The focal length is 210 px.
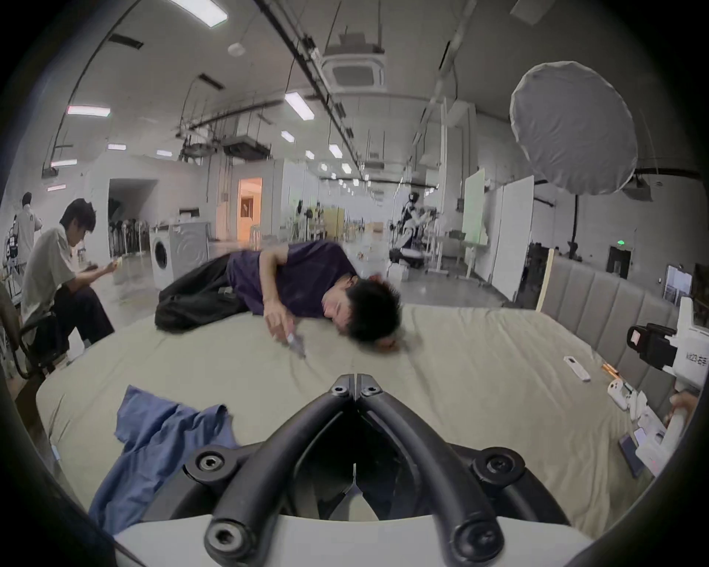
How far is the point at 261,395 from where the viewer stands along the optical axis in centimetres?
39.1

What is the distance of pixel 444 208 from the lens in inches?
203.29

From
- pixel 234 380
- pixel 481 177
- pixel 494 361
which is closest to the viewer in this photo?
pixel 234 380

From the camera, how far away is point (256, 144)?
524.3 centimetres

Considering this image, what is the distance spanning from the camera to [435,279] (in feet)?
11.286

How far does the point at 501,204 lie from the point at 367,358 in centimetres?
362.3

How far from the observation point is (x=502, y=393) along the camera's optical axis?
16.20 inches

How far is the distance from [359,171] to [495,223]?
521.0 cm

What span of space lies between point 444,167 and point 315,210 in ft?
13.210

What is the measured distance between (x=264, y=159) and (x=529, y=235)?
7.527 m

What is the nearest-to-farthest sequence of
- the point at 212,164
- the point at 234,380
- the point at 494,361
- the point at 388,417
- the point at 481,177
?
1. the point at 388,417
2. the point at 234,380
3. the point at 494,361
4. the point at 481,177
5. the point at 212,164

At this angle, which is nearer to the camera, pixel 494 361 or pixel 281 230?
pixel 494 361

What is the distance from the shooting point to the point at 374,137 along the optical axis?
6190mm

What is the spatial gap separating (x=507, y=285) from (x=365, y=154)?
6.350 meters

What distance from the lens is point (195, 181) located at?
5.227 meters

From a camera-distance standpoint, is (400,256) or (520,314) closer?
(520,314)

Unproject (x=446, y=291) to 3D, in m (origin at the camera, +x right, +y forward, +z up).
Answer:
(1.318, 2.854, -0.100)

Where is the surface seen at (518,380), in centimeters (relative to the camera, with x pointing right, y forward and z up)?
(47.5, 44.6, -27.9)

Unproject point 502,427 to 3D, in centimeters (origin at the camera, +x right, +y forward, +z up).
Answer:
(31.9, 31.2, -31.1)

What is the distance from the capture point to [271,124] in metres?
5.372

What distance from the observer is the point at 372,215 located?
696.2 centimetres

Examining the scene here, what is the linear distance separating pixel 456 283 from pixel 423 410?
133.08 inches

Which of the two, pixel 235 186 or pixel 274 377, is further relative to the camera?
pixel 235 186
